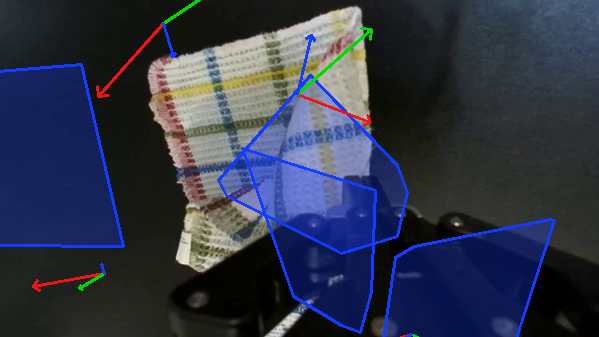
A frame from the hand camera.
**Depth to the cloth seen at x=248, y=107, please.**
roughly 8.8 in

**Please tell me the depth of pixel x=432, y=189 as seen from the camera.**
roughly 8.6 in

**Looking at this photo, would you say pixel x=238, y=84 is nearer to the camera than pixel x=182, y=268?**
yes

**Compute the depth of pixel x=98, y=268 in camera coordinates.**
roughly 13.2 in

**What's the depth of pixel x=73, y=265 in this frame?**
roughly 13.5 in

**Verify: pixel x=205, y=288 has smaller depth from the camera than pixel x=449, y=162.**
yes

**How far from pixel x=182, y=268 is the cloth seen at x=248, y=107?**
roughly 6.7 in

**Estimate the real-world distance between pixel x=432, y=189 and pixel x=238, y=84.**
roughly 5.5 in

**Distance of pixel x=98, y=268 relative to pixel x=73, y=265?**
roughly 1.2 in

